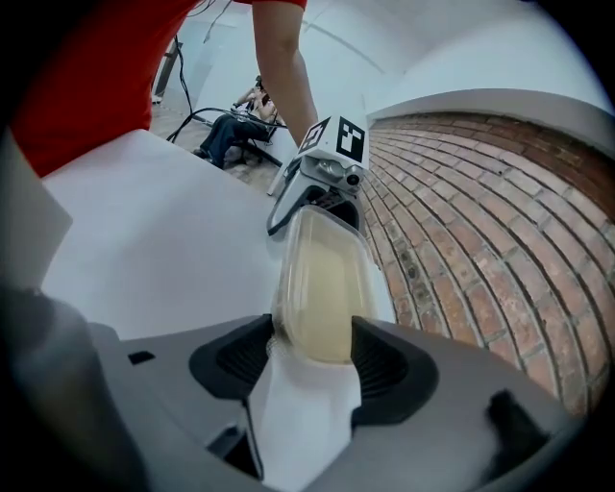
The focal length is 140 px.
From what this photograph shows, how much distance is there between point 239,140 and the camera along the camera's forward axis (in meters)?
1.498

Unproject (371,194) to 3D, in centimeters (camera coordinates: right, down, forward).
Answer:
(35.3, -30.1, 77.9)

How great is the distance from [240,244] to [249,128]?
6.310 feet

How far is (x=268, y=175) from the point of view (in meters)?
1.840

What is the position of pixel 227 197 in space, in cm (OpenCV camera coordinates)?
(-11.3, -6.7, 17.7)

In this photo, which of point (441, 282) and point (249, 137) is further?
point (249, 137)

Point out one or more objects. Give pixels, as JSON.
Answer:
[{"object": "container", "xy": [322, 287]}]

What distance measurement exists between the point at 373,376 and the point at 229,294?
129mm

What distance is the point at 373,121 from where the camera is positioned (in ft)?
4.900

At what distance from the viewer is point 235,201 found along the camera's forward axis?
0.602ft

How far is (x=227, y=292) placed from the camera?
119mm

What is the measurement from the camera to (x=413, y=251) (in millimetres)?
398

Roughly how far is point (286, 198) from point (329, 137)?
9.2 centimetres

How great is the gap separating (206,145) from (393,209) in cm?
187.0

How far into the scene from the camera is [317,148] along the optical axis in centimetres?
15.2

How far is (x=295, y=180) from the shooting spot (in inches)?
6.77

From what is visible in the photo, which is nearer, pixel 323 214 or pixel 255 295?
pixel 255 295

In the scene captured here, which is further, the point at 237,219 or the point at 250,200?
the point at 250,200
